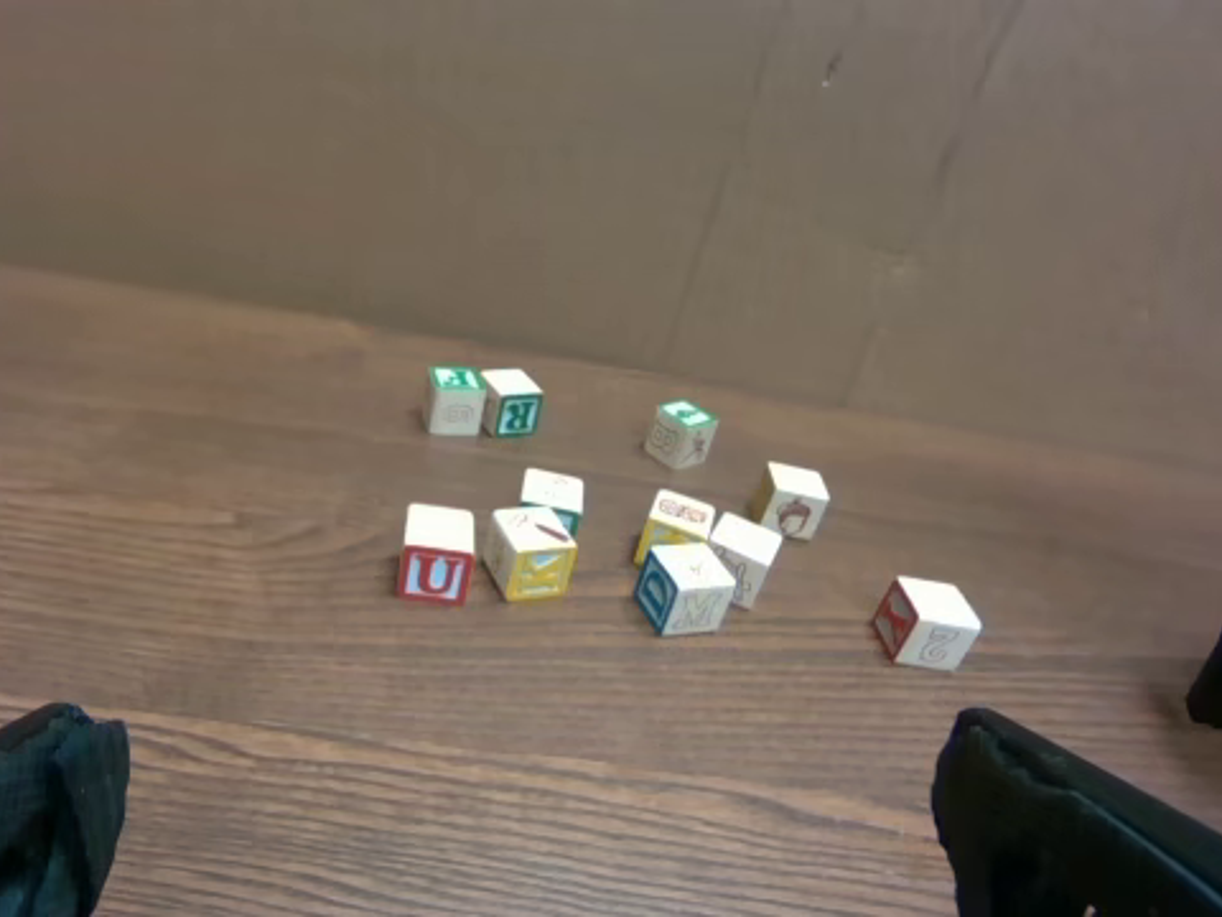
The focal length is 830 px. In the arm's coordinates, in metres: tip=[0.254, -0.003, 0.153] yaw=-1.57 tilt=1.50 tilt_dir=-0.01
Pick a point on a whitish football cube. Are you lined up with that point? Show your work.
Whitish football cube: pixel (930, 625)
Spot straight below the gripper: below the picture
Gap right in the picture ~ 0.225 m
Gap up in the picture ~ 0.217 m
Picture right, in the arm's axes = (cos(yaw), sin(yaw)) = (cos(-1.57), sin(-1.57)) = (0.001, -1.000)
Picture up, in the arm's axes = (-sin(yaw), cos(yaw)) = (1.000, 0.001)
Move = gap right * picture right + gap up * picture up = 0.225 * (0.001, -1.000) + 0.217 * (1.000, 0.001) = (0.217, -0.225) m
Target = tip + move = (0.254, -0.003) + (0.217, -0.225) = (0.471, -0.228) m
Length of the move = sqrt(0.217**2 + (-0.225)**2) = 0.313 m
Lined up (within 0.02 m)? 0.313 >= 0.02, so no
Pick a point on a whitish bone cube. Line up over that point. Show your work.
Whitish bone cube: pixel (793, 497)
Spot straight below the gripper: below the picture
Gap right in the picture ~ 0.188 m
Gap up in the picture ~ 0.310 m
Picture right, in the arm's axes = (cos(yaw), sin(yaw)) = (cos(-1.57), sin(-1.57)) = (0.001, -1.000)
Picture up, in the arm's axes = (-sin(yaw), cos(yaw)) = (1.000, 0.001)
Move = gap right * picture right + gap up * picture up = 0.188 * (0.001, -1.000) + 0.310 * (1.000, 0.001) = (0.310, -0.188) m
Target = tip + move = (0.254, -0.003) + (0.310, -0.188) = (0.564, -0.191) m
Length of the move = sqrt(0.310**2 + (-0.188)**2) = 0.363 m
Already lined up (within 0.02 m)? 0.363 >= 0.02, so no
